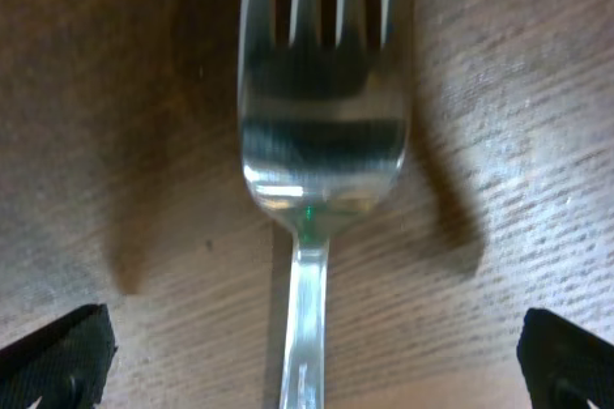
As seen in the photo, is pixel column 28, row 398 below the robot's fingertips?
yes
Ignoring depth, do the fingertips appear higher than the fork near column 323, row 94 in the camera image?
no
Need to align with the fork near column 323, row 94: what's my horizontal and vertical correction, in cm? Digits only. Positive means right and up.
(0.2, 5.3)
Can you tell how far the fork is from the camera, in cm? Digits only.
7.2
